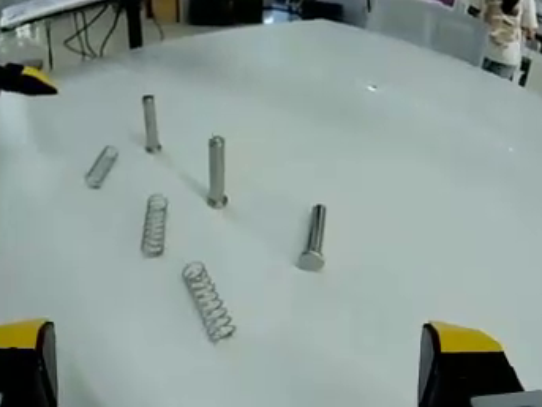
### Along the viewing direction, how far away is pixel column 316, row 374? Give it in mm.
approx. 164 mm

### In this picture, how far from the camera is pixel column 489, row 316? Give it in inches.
approx. 7.7 in

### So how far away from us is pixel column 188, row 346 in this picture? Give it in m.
approx. 0.171 m

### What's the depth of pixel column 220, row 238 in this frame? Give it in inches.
approx. 9.4 in

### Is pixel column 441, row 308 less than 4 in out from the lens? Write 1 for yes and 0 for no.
0

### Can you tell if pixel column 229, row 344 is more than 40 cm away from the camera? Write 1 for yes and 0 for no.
0

